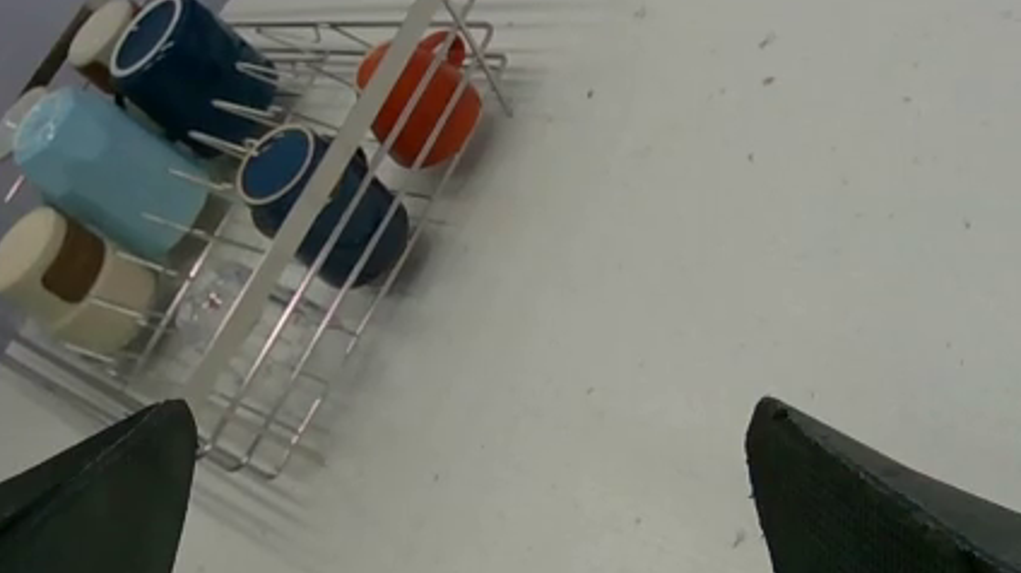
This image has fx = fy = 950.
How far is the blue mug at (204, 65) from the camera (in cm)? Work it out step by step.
Real size ≈ 8.2 cm
Endpoints: (157, 122), (233, 32)
Size in the image = sqrt((233 - 157)^2 + (122 - 32)^2) = 118 px
Depth = focal length * real size / size in the image = 950 * 8.2 / 118 = 66.0 cm
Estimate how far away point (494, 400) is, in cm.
46.8
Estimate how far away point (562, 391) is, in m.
0.450
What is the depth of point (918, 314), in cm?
37.5
